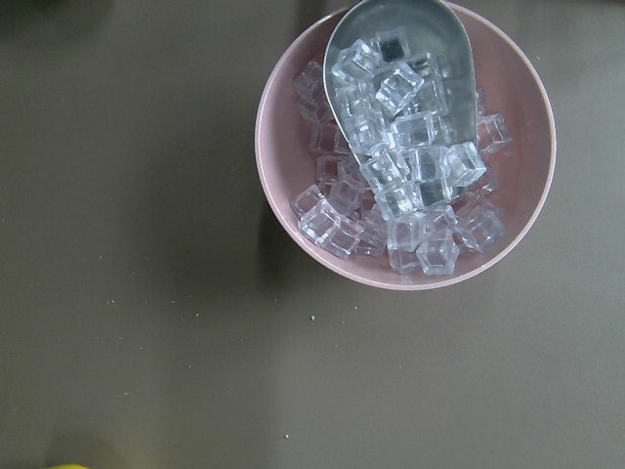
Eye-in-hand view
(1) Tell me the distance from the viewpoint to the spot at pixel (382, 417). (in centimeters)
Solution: The camera is 37.5 cm from the spot at pixel (382, 417).
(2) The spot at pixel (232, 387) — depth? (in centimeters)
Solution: 37.8 cm or so.
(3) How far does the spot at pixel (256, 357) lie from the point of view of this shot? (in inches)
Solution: Close to 15.0 in.
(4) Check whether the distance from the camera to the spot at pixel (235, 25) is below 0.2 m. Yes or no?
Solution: No
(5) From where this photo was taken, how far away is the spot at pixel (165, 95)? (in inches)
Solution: About 15.7 in.
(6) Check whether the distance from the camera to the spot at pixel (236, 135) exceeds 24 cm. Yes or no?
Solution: Yes
